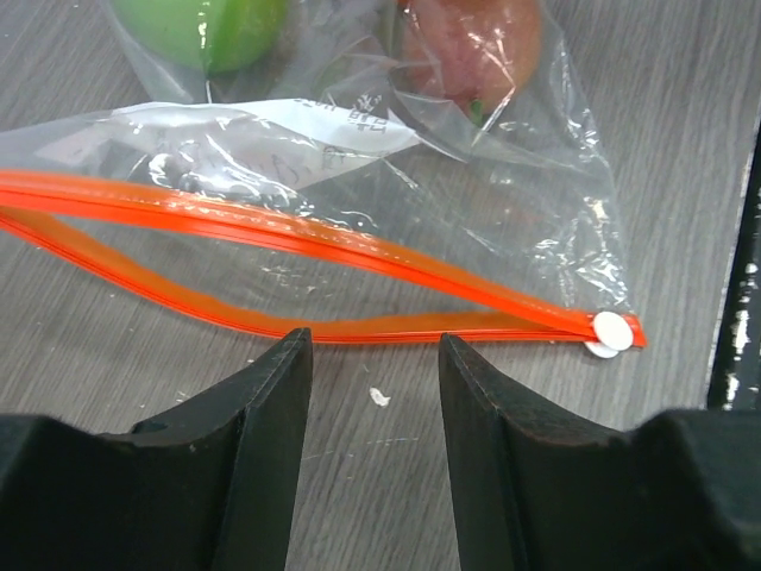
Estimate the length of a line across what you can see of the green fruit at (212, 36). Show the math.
Physical size: about 6.6 cm
Endpoints: (132, 36), (277, 36)
Size in the image = 277 - 132 = 145 px
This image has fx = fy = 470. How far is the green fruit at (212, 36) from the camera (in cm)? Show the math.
Distance = focal length * physical size / size in the image = 470 * 6.6 / 145 = 21.4 cm
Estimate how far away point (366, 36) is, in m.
0.236
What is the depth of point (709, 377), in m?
0.174
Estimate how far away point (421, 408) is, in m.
0.184
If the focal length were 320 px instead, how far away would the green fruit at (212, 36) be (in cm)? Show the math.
Distance = focal length * physical size / size in the image = 320 * 6.6 / 145 = 14.6 cm
